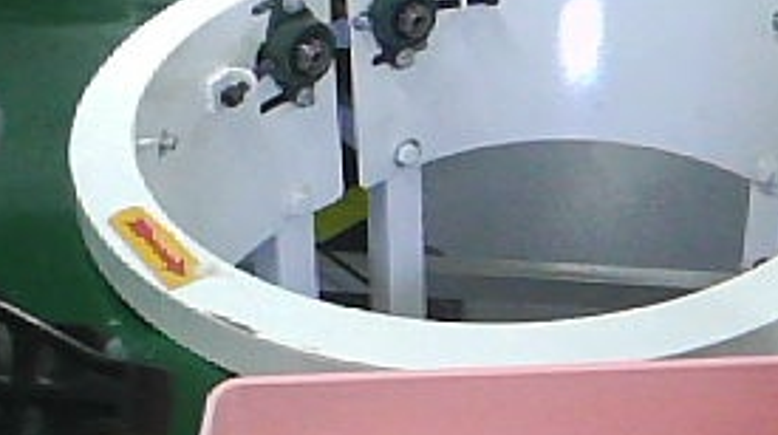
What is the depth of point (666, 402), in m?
0.626
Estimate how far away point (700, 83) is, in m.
1.259
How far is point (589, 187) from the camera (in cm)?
231.7
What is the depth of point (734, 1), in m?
1.208
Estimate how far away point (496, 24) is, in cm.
126.7
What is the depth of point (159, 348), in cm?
78.6
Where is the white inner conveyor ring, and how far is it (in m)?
(222, 131), 1.092 m
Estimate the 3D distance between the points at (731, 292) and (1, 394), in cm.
45.5
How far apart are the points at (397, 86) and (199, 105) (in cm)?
23.4
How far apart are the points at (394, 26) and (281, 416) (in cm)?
59.7
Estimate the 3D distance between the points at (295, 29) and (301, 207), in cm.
17.9
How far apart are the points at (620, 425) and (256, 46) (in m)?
0.568
